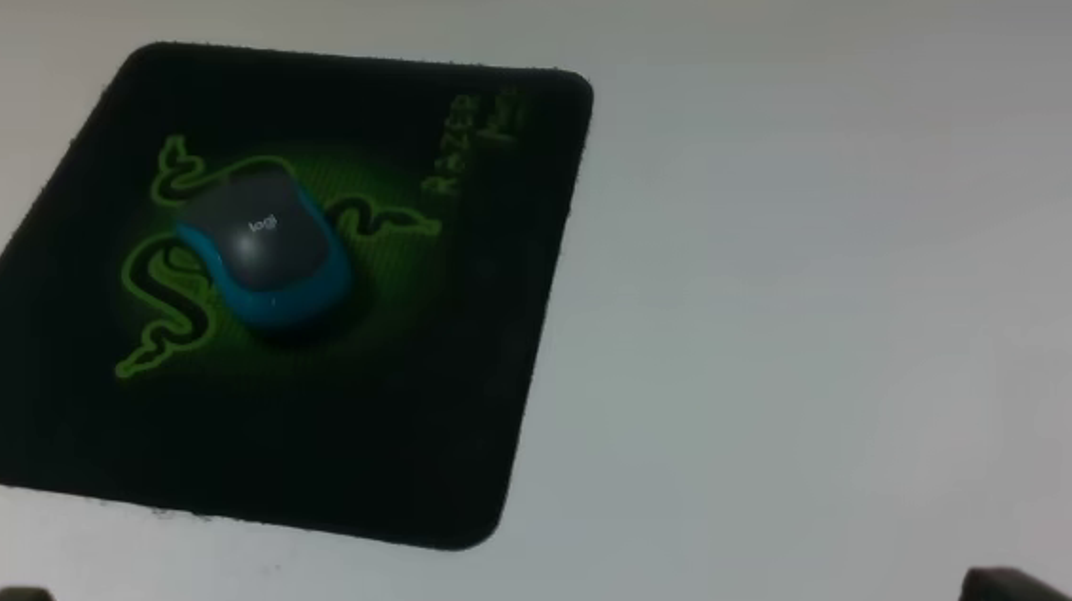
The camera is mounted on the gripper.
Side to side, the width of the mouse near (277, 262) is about 5.3 cm.
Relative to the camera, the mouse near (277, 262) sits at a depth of 46.4 cm.
